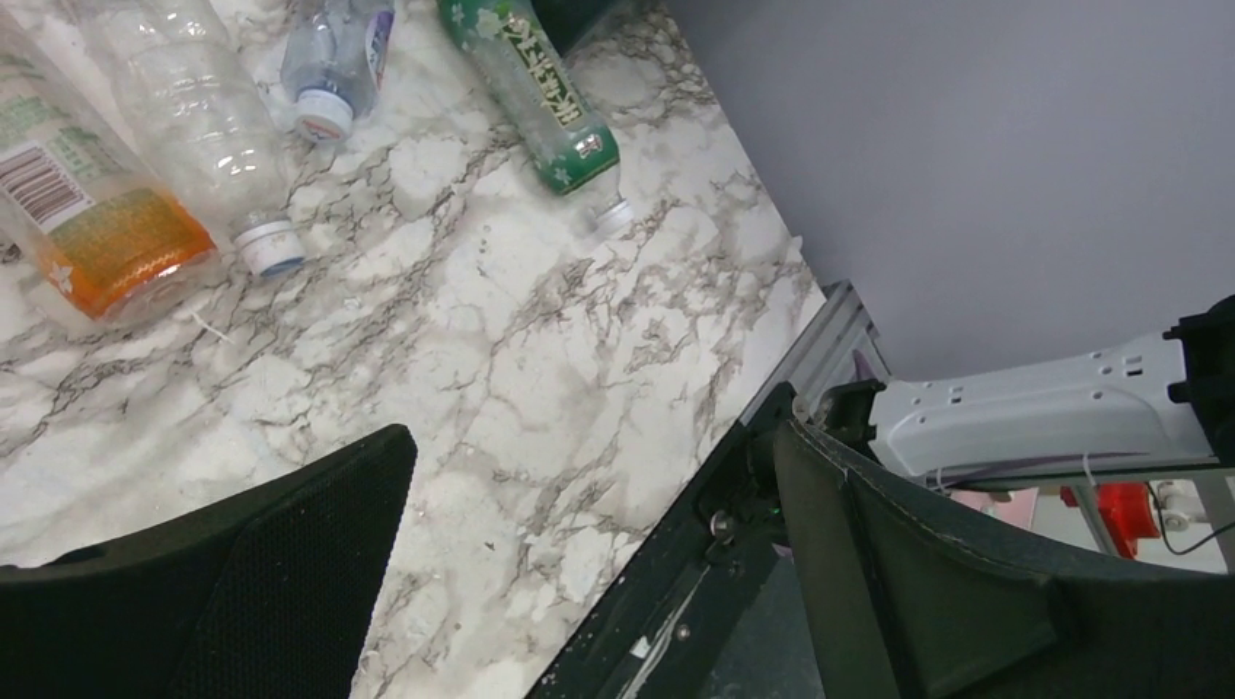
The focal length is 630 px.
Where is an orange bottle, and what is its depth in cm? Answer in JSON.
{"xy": [96, 222], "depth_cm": 27.4}
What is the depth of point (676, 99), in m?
0.67
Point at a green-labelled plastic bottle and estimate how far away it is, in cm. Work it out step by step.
Position in the image: (525, 72)
Endpoints: (515, 124), (574, 86)
Span in the image = √((574 - 515)² + (124 - 86)²) = 70 px
Actual span ≈ 5.3 cm
Depth = focal length · actual span / span in the image = 630 · 5.3 / 70 = 47.7 cm
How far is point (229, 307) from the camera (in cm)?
35.6
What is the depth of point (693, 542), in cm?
54.9
